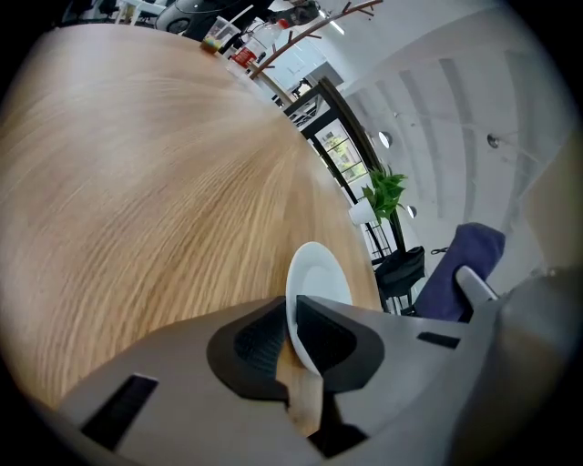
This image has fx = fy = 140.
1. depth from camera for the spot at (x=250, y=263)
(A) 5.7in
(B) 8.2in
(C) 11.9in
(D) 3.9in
D
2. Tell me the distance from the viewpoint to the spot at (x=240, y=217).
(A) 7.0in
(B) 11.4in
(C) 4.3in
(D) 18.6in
C
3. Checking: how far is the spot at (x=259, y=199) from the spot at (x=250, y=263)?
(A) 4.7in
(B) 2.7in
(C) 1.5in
B
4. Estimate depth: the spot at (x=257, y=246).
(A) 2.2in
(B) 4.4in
B
